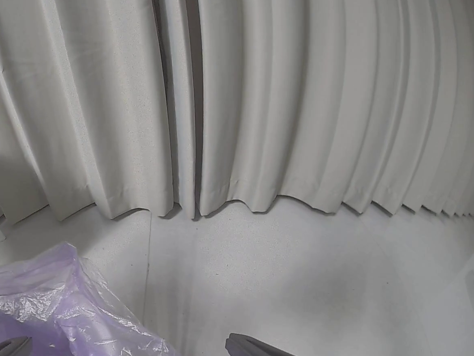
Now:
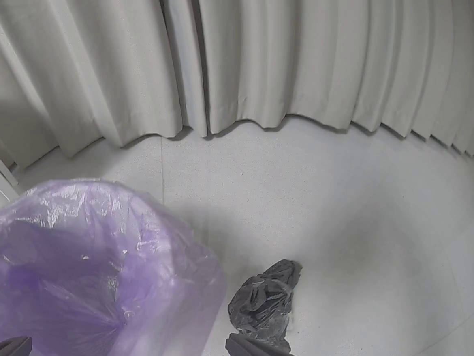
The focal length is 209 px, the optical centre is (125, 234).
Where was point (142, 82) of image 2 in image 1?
[137, 158]
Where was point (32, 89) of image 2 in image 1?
[28, 151]
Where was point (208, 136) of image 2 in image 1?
[197, 217]
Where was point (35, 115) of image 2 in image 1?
[30, 173]
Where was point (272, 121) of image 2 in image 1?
[262, 205]
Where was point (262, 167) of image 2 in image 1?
[248, 256]
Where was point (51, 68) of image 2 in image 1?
[49, 132]
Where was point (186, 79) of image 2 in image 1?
[181, 162]
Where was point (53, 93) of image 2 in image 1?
[48, 158]
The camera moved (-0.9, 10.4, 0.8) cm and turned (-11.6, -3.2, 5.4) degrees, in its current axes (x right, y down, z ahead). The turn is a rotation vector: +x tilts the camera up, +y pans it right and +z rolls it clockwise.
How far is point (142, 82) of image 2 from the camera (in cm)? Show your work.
In image 1: (137, 158)
Lens distortion: too large to triangulate
Depth by eye ≈ 53.0 cm
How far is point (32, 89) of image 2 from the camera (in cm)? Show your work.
In image 1: (28, 151)
Lens distortion: too large to triangulate
Depth by eye ≈ 52.3 cm
